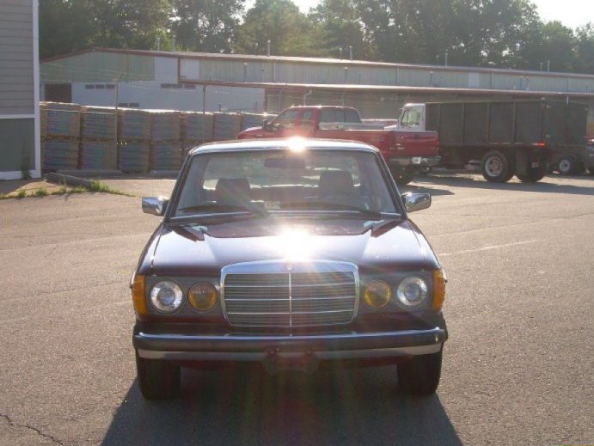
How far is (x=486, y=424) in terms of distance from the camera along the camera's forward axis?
17.0 ft

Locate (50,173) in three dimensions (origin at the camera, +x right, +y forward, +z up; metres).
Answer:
(-6.19, 23.09, 1.25)

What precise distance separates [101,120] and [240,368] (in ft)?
69.2

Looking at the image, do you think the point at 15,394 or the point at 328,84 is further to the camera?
the point at 328,84

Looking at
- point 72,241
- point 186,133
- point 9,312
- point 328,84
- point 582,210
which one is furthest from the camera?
point 328,84

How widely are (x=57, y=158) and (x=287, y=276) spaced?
20305 mm

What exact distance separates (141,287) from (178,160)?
882 inches

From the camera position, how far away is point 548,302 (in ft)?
28.7

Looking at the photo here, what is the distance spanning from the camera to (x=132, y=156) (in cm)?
2617

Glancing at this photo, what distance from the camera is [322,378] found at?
6.16m

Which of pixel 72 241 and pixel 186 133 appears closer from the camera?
pixel 72 241

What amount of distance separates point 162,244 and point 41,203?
13.2 meters

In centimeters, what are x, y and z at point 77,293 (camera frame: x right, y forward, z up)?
(-217, 909, -70)

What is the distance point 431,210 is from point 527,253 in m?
6.08

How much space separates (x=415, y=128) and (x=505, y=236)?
53.7 ft

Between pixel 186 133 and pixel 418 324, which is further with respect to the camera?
pixel 186 133

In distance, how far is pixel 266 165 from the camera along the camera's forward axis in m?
6.82

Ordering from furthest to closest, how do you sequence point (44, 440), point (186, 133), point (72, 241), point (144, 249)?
point (186, 133) > point (72, 241) > point (144, 249) > point (44, 440)

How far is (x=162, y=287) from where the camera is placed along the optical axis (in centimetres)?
521

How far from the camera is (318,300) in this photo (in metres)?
5.09

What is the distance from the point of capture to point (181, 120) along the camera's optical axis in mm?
27552

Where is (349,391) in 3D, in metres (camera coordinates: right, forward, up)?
(0.33, 5.88, -1.08)

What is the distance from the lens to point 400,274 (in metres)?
5.22
